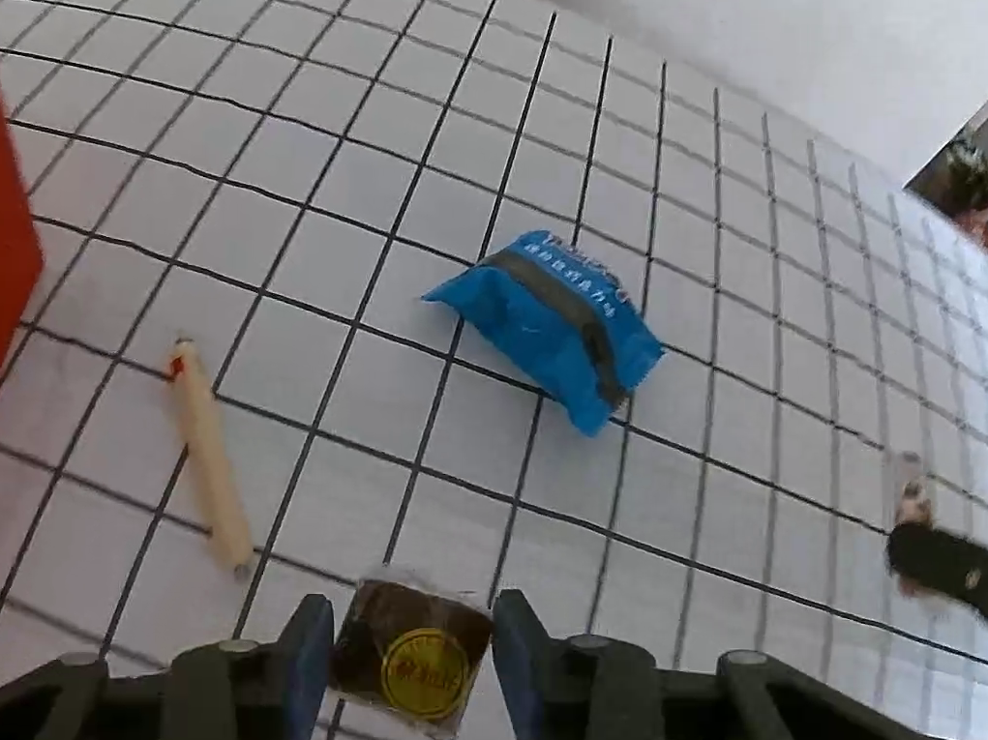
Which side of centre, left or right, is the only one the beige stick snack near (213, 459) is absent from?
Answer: right
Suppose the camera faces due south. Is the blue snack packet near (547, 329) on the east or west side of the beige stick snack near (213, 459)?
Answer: west
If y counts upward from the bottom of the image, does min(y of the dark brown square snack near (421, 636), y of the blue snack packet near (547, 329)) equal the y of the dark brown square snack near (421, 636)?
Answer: yes
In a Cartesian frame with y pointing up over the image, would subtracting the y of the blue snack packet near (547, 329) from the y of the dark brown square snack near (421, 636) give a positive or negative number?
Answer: negative
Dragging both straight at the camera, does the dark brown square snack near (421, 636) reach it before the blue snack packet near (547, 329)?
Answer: yes
